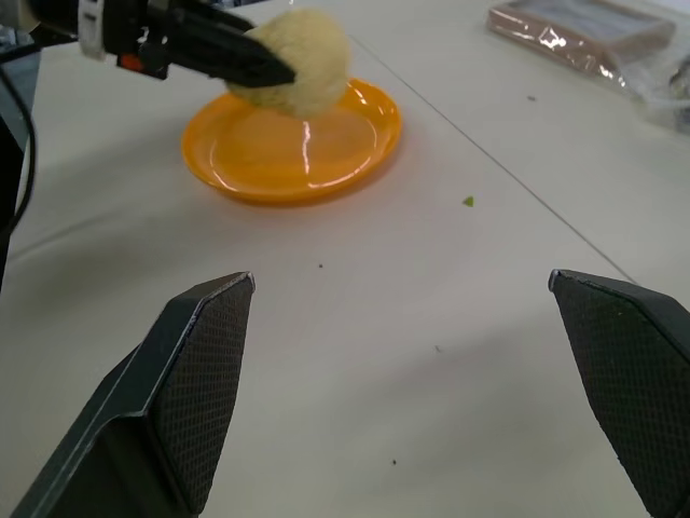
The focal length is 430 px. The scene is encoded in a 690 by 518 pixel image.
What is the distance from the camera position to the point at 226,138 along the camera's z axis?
1.324ft

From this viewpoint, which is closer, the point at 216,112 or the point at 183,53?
the point at 183,53

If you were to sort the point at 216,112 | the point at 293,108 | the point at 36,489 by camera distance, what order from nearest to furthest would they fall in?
the point at 36,489 < the point at 293,108 < the point at 216,112

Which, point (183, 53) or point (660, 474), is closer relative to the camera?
point (660, 474)

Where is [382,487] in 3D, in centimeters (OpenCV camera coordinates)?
(1.9, 10.3, 19.2)

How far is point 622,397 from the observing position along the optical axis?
7.5 cm

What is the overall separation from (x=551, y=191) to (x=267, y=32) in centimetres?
24.4

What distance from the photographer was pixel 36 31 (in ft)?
0.880

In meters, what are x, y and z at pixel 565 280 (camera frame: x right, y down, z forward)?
(0.049, 0.005, 0.094)

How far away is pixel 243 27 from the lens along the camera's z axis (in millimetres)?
328

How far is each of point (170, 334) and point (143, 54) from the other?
10.27 inches

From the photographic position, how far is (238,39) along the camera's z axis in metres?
0.274

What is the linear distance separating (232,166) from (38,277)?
17.0cm

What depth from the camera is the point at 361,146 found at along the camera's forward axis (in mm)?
385

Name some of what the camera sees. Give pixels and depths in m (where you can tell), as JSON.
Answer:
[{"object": "plate", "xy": [280, 163]}, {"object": "fruit", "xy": [301, 77], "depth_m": 0.301}]

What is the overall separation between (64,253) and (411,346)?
266mm

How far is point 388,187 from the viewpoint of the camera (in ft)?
1.160

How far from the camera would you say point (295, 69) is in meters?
0.297
